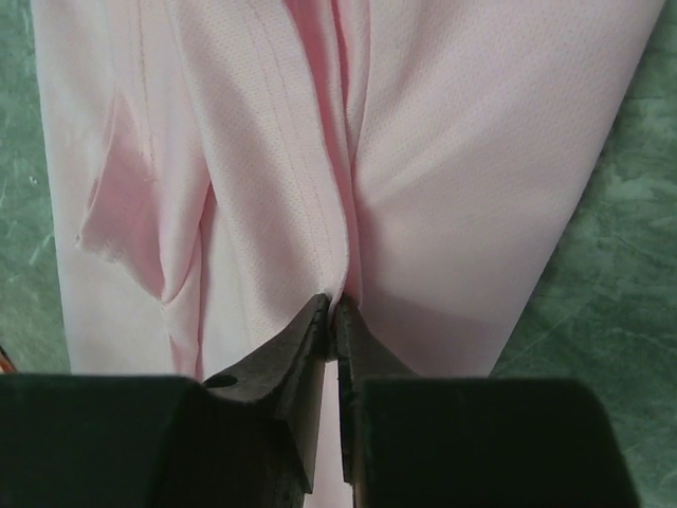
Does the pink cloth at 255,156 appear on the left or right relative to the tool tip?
left
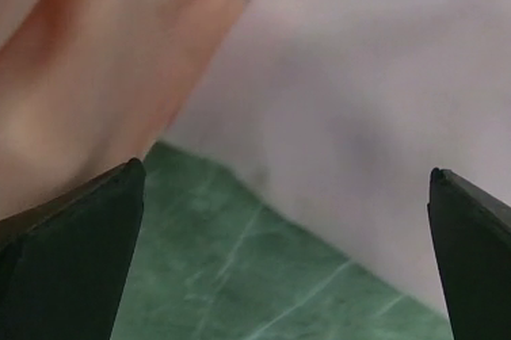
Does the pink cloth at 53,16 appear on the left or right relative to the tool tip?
left
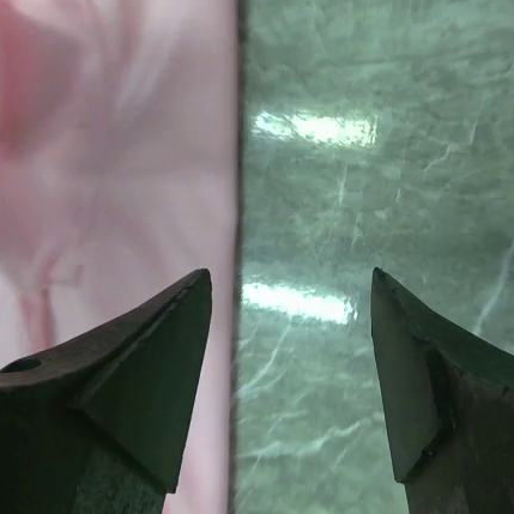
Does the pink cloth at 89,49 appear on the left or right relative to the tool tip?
left
